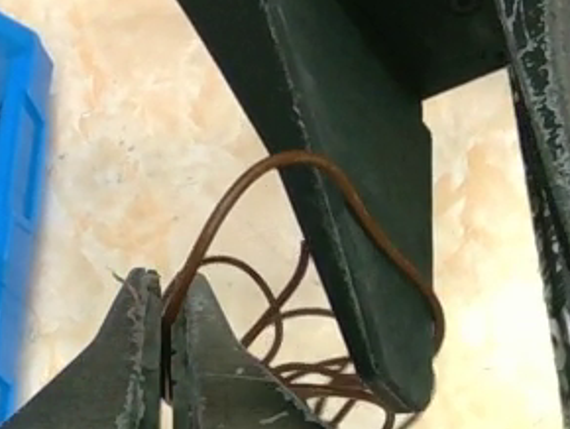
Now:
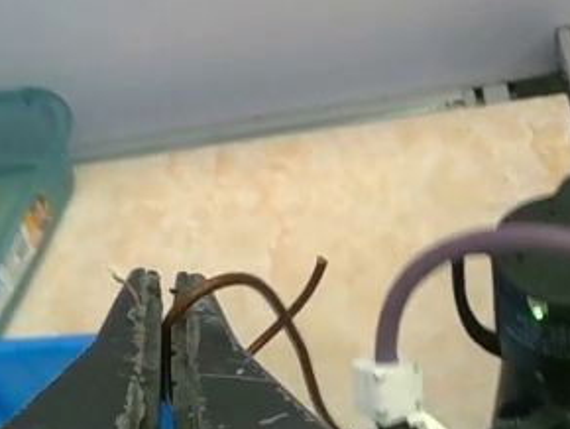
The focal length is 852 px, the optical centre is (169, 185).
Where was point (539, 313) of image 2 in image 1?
moved
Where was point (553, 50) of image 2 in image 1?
out of view
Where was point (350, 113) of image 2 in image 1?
out of view
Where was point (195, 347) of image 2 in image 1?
on the gripper
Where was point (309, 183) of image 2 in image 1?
out of view
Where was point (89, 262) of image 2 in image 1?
out of view
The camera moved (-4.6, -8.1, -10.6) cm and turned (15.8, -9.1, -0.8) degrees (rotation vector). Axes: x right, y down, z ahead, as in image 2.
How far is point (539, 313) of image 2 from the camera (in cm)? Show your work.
In image 1: it moved, so can't triangulate
Estimated depth: about 30.6 cm
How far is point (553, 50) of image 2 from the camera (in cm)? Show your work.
In image 1: out of view, so can't triangulate
Estimated depth: about 79.9 cm
